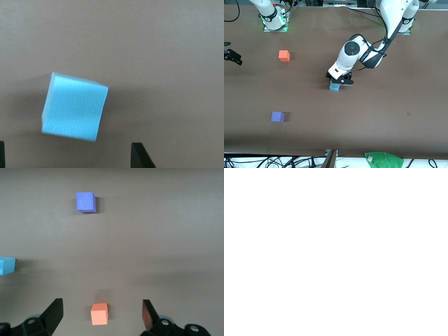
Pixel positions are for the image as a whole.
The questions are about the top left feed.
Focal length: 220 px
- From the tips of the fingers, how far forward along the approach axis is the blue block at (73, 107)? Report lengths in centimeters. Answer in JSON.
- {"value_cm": 5.0}
